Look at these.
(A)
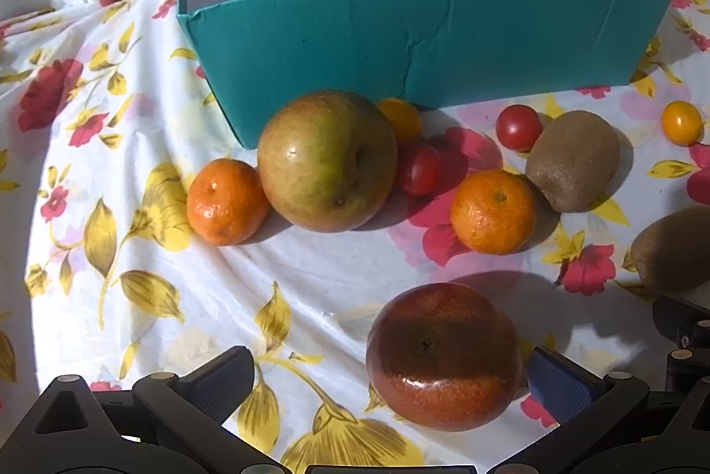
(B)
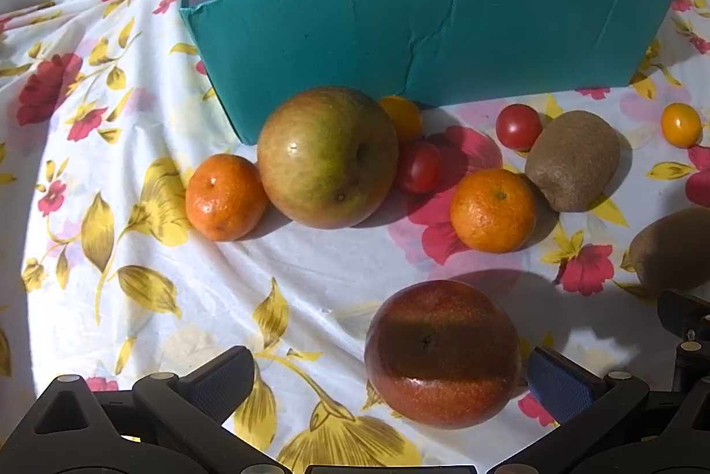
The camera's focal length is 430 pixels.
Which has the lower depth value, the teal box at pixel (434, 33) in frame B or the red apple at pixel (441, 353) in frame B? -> red apple
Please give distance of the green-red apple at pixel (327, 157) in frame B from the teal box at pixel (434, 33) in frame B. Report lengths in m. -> 0.090
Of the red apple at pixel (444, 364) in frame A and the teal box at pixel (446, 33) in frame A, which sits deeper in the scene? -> teal box
